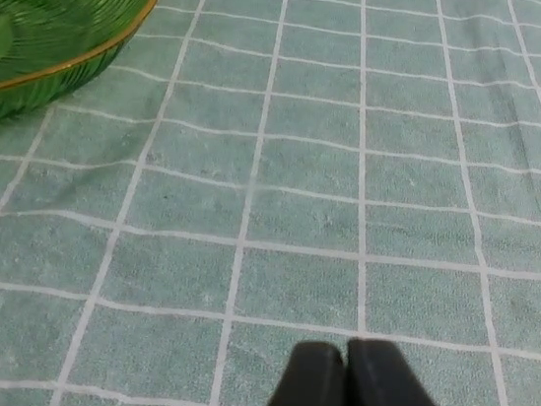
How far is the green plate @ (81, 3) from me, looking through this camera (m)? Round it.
Around 0.48 m.
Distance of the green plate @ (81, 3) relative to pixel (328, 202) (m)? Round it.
It's about 0.19 m.
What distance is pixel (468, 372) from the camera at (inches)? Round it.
About 12 in from the camera.
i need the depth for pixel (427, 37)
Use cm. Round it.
Looks like 51 cm.
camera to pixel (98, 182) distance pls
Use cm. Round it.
Depth: 37 cm.
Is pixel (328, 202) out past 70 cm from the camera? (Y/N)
N
